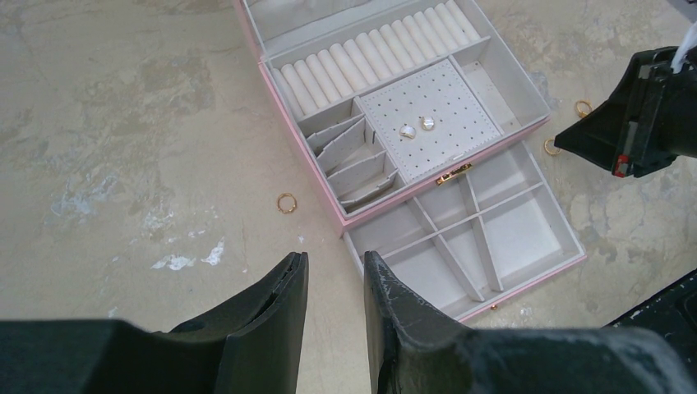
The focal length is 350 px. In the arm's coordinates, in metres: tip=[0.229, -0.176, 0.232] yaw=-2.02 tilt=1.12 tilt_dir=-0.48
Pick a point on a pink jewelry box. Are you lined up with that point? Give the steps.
Pink jewelry box: at (373, 65)
Where the gripper would land if lowered straight down: (328, 287)
Offset right in the image ≈ 0.038 m
Offset up in the image ≈ 0.208 m
Image right, in the arm's axes = (cos(yaw), sin(yaw)) = (cos(-2.02), sin(-2.02)) = (-0.434, -0.901)
Image up, in the arm's axes = (-sin(yaw), cos(yaw)) = (0.901, -0.434)
Move = offset right · image right + offset up · image up = 0.038 · (-0.434, -0.901) + 0.208 · (0.901, -0.434) = (0.171, -0.125) m
New position = tip + move = (0.229, -0.176) + (0.171, -0.125) = (0.400, -0.301) m
Length of the move = √(0.171² + (-0.125)²) = 0.212 m
Lined up (within 0.02 m)? 0.212 ≥ 0.02, so no
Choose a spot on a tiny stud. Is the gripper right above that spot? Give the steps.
Tiny stud: at (426, 121)
Where the gripper would land if lowered straight down: (328, 287)
Offset right in the image ≈ 0.085 m
Offset up in the image ≈ 0.143 m
Image right, in the arm's axes = (cos(yaw), sin(yaw)) = (cos(-2.02), sin(-2.02)) = (-0.434, -0.901)
Image up, in the arm's axes = (-sin(yaw), cos(yaw)) = (0.901, -0.434)
Move = offset right · image right + offset up · image up = 0.085 · (-0.434, -0.901) + 0.143 · (0.901, -0.434) = (0.092, -0.139) m
New position = tip + move = (0.229, -0.176) + (0.092, -0.139) = (0.321, -0.315) m
Length of the move = √(0.092² + (-0.139)²) = 0.167 m
Lined up (within 0.02 m)? 0.167 ≥ 0.02, so no
